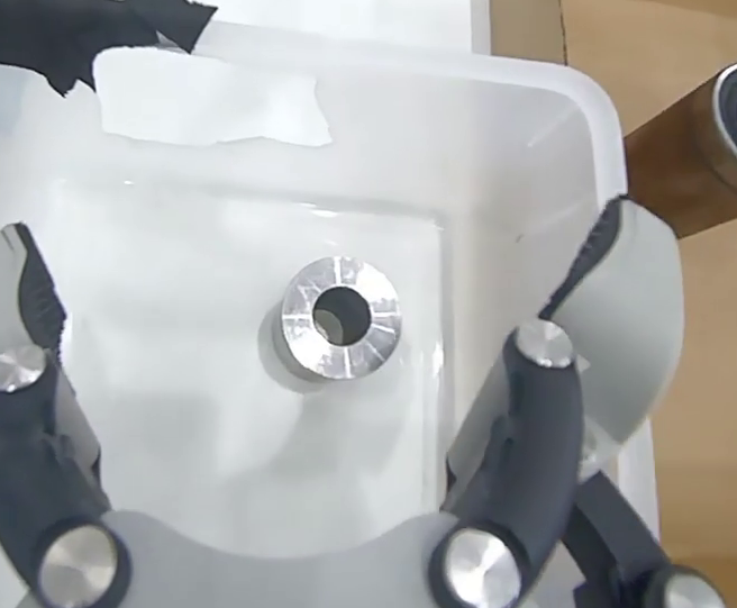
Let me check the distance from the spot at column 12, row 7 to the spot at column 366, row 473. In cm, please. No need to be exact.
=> 19 cm
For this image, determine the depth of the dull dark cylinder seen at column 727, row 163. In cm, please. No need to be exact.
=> 19 cm
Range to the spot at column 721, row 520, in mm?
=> 236 mm
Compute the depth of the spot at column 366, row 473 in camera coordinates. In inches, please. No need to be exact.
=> 8 in
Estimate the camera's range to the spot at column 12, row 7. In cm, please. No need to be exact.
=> 11 cm
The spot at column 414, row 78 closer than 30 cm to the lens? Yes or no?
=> Yes
